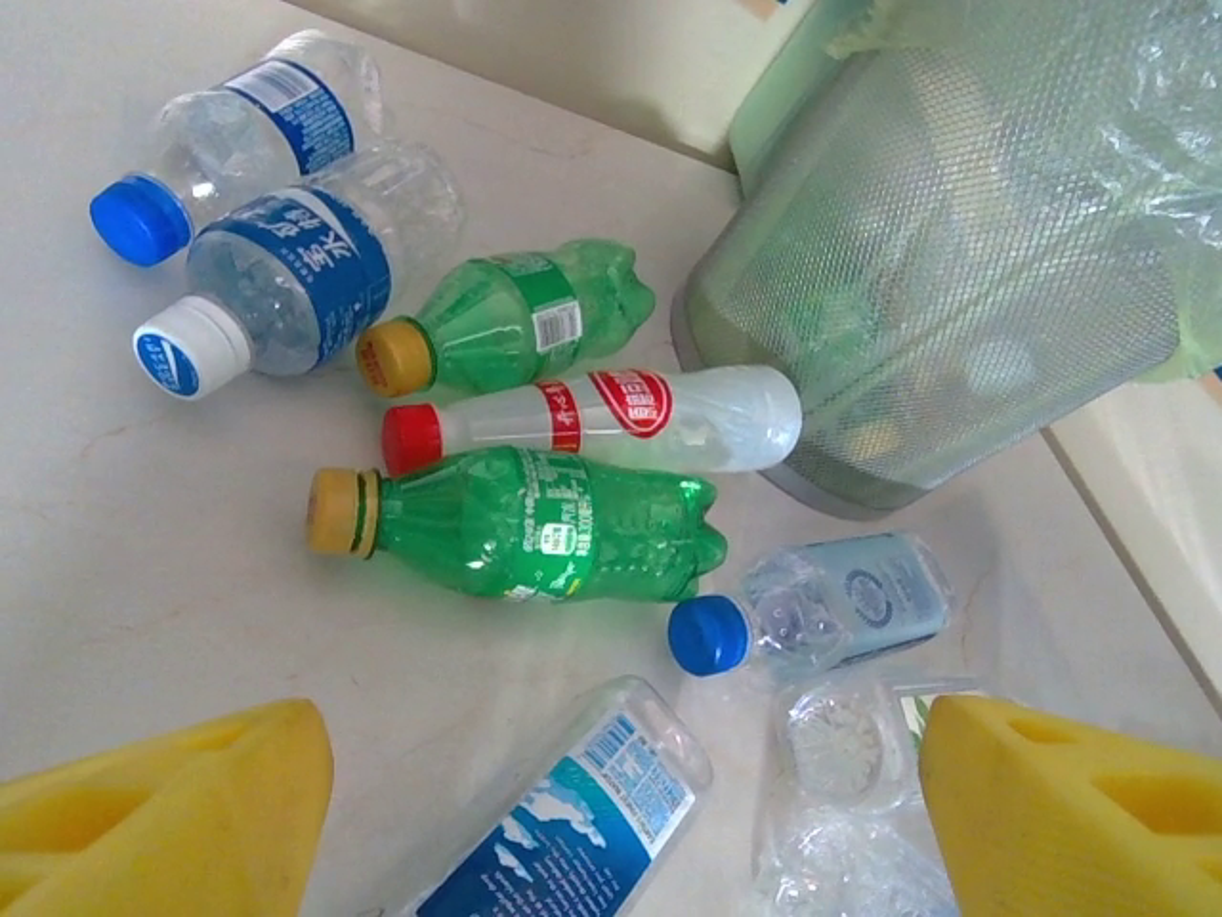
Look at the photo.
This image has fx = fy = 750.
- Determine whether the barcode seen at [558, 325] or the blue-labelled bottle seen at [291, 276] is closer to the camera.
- the blue-labelled bottle
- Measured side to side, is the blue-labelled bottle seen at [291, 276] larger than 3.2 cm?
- yes
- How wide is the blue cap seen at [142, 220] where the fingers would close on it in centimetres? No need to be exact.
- 3 cm
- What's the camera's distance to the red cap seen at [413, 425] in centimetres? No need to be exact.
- 30 cm
